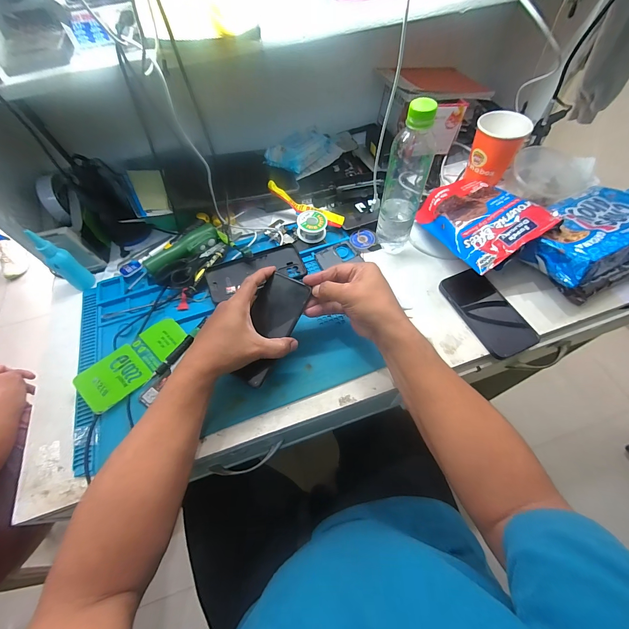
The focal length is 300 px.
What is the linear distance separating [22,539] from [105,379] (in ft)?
1.384

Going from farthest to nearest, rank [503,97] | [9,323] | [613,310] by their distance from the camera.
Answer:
[9,323]
[503,97]
[613,310]

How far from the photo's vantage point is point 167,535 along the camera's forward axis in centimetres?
31.8

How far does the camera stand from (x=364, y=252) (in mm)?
546

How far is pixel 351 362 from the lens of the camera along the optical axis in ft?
1.419

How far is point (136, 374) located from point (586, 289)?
0.681m

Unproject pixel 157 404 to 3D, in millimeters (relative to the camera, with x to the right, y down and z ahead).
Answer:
(-178, 102, 336)

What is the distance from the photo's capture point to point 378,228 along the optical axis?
1.702 ft

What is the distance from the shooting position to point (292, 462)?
0.934 meters

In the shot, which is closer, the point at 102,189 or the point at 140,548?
the point at 140,548

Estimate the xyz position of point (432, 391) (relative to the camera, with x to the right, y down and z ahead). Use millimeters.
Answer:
(131, 85, 327)

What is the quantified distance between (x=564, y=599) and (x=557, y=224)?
44.2 cm

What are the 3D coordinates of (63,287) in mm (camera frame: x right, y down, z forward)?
(-444, -48, 523)

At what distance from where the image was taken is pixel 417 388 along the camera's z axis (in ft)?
1.111

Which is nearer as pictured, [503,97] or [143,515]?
[143,515]

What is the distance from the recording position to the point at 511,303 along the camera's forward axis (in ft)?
1.530

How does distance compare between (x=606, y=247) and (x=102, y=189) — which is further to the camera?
(x=102, y=189)

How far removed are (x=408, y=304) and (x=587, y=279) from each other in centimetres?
25.8

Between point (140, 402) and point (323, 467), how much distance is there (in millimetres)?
724

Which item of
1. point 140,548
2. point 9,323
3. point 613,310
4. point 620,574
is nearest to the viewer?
point 620,574

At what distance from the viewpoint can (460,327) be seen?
0.453 metres

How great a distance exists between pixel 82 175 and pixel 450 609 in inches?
28.10

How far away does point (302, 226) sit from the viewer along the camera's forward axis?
1.743ft
